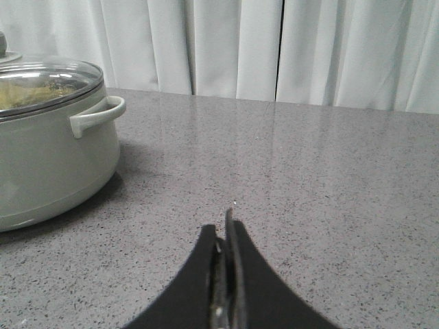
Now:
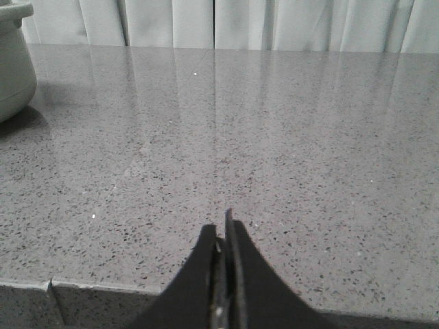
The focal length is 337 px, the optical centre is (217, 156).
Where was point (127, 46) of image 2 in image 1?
[193, 96]
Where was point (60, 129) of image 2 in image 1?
[139, 204]
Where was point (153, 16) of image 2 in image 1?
[220, 69]
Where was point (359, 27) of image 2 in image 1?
[428, 89]
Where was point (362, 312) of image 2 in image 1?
out of view
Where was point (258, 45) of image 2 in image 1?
[320, 100]
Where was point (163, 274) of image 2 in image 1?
out of view
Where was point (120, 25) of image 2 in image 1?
[188, 75]
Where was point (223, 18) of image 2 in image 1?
[287, 74]
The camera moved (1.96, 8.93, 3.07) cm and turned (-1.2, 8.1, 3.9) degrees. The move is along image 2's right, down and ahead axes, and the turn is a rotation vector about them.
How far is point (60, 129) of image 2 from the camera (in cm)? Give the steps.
Match in image 1: (139, 204)
Lens distortion: small
Corrected for the turn = (139, 204) rotated by (1.2, -8.1, -3.9) degrees = (91, 206)
Parallax in y = 206 − 129 = 77 px
Pixels from centre = 206 − 156 = 50 px
Depth = (focal length × move down − pixels from centre × move ahead) / parallax = (337 × 8.93 − 50 × 3.07) / 77 = (3009.41 − 153.5) / 77 = 2855.91 / 77 = 37.1 cm
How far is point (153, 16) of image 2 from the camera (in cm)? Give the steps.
Match in image 1: (220, 69)
Lens distortion: small
Corrected for the turn = (220, 69) rotated by (1.2, -8.1, -3.9) degrees = (166, 62)
Parallax in y = 62 − 16 = 46 px
Pixels from centre = 62 − 156 = -94 px
Depth = (focal length × move down − pixels from centre × move ahead) / parallax = (337 × 8.93 − (-94) × 3.07) / 46 = (3009.41 − (-288.58)) / 46 = 3297.99 / 46 = 71.7 cm
